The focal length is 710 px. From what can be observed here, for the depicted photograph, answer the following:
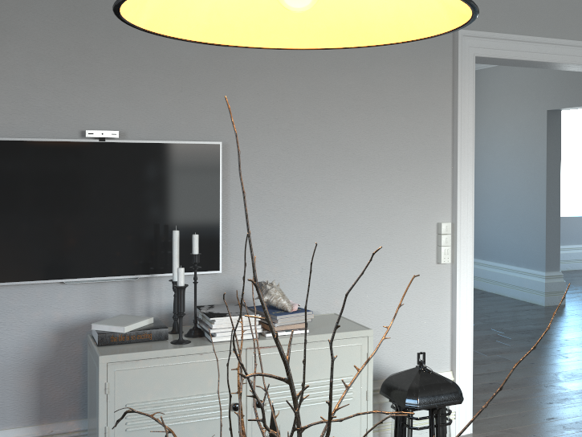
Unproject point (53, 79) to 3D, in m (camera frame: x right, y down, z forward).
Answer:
(-1.01, -0.60, 3.04)

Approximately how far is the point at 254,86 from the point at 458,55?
1156 millimetres

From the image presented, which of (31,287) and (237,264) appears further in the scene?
(237,264)

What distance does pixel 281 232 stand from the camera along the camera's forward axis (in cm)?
348

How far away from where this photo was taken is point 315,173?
3522 millimetres

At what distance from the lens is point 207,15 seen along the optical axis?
116 cm

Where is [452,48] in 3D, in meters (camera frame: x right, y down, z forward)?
(0.87, -0.92, 3.77)

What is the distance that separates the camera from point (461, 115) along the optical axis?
3776mm

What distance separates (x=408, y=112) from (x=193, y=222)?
4.20 feet

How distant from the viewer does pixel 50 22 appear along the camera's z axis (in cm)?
302

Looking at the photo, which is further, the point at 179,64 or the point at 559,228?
the point at 559,228

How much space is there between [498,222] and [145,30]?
7630mm

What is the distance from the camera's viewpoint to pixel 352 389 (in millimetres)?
3088

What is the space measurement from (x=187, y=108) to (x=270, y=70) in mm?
454

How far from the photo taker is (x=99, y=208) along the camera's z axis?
10.2 feet

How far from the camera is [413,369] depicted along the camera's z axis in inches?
132

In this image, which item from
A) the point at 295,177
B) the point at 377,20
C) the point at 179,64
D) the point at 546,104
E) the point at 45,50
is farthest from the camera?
the point at 546,104

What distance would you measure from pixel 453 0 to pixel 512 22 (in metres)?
3.17

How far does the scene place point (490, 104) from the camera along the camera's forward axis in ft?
27.2

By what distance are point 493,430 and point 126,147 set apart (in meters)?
2.53

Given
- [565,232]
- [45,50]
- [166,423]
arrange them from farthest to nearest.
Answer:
[565,232]
[45,50]
[166,423]

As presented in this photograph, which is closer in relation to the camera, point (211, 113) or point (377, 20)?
point (377, 20)

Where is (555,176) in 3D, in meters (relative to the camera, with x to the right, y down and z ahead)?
(2.82, -0.45, 7.51)
